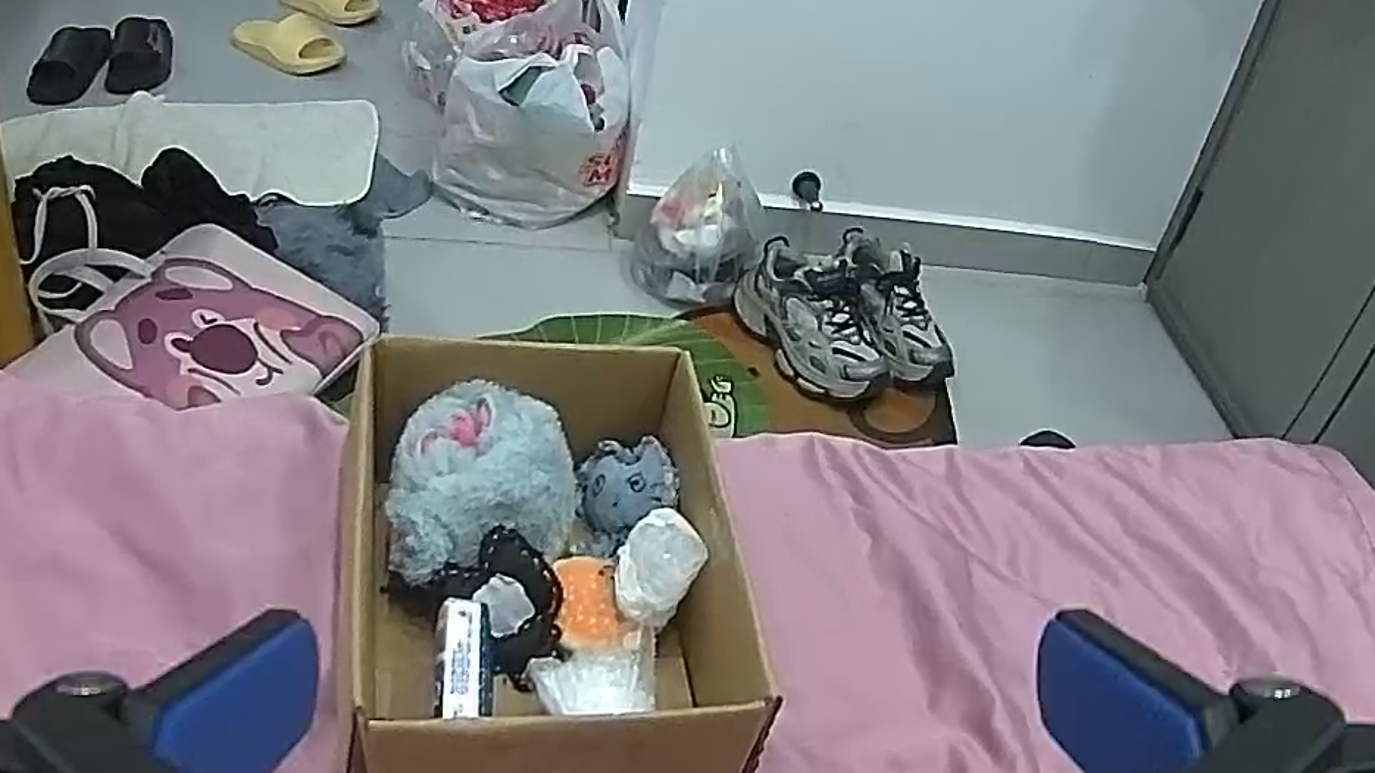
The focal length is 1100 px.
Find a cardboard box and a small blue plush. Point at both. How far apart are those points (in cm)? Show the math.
Cardboard box: pixel (415, 767), depth ≈ 37.4 cm
Small blue plush: pixel (480, 456), depth ≈ 48.4 cm
Difference in the image plane ≈ 10.6 cm
Depth difference = 48.4 − 37.4 = 11.0 cm
Distance = √(difference in the image plane² + depth difference²) = √(10.6² + 11.0²) = 15.3 cm
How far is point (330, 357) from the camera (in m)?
1.20
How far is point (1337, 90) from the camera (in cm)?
132.4
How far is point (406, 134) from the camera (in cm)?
170.2
